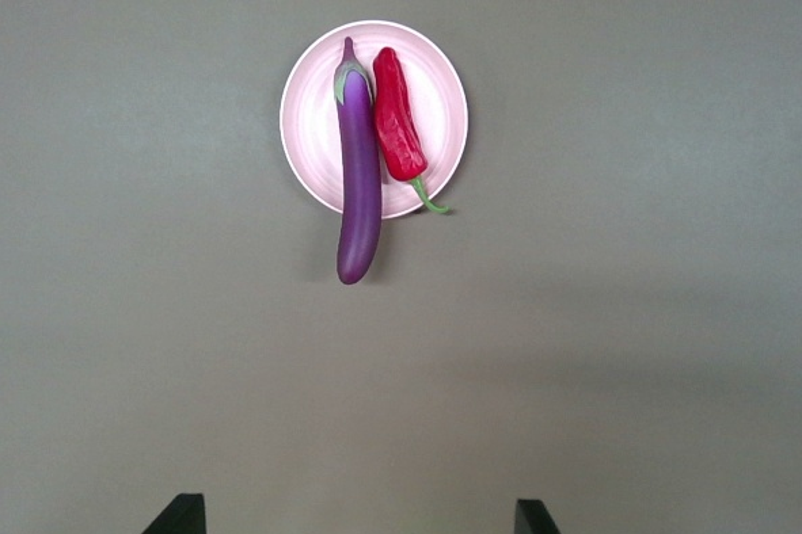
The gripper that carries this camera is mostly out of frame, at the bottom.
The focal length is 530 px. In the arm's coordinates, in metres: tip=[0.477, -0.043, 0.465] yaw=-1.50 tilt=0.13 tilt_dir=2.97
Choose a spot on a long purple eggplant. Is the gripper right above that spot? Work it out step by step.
Long purple eggplant: at (360, 213)
Where the gripper would land: (396, 299)
Offset right in the picture ≈ -0.033 m
Offset up in the picture ≈ 0.101 m
Picture right, in the arm's axes = (cos(yaw), sin(yaw)) = (cos(-1.50), sin(-1.50)) = (0.071, -0.997)
Picture up, in the arm's axes = (-sin(yaw), cos(yaw)) = (0.997, 0.071)
Move = offset right × picture right + offset up × picture up = -0.033 × (0.071, -0.997) + 0.101 × (0.997, 0.071) = (0.098, 0.040) m
Target = tip + move = (0.477, -0.043) + (0.098, 0.040) = (0.575, -0.003) m
Length of the move = √(0.098² + 0.040²) = 0.106 m
Lined up (within 0.02 m)? 0.106 ≥ 0.02, so no
